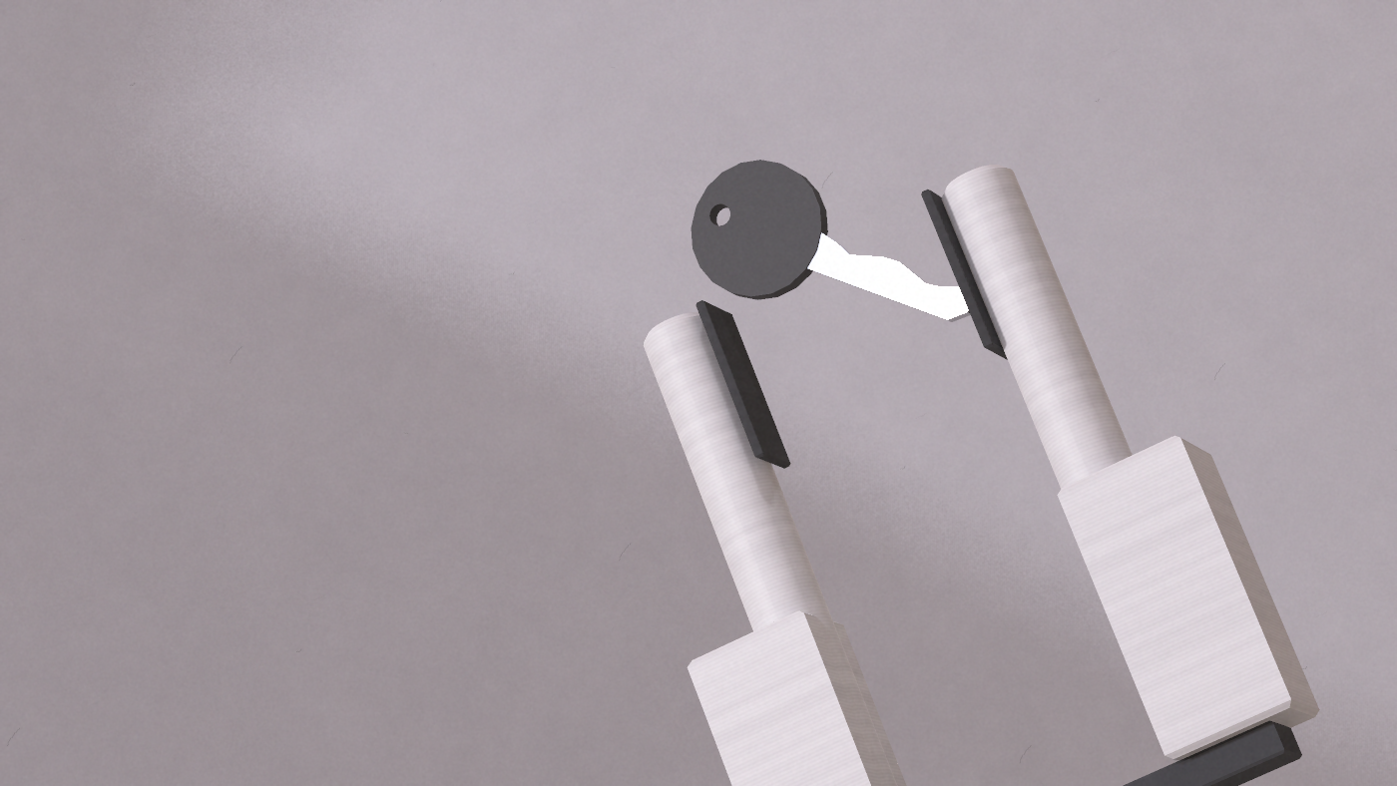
is the camera less than 100 cm away from the key near (793, 243)
True or false?
True

Tell me how far into the scene pixel (1354, 550) sits, measured from the camera. No need to be exact.
~177 cm

how far away is pixel (870, 276) from the camera in this shot
No need to be exact.
~74 cm

what is distance of pixel (746, 484) to the camera
No need to be exact.
~74 cm

Tell which is farther away: pixel (1146, 586) or pixel (365, 480).
Pixel (365, 480)

How far is pixel (1232, 539) from me, looking through this camera? No need to be exact.
~71 cm

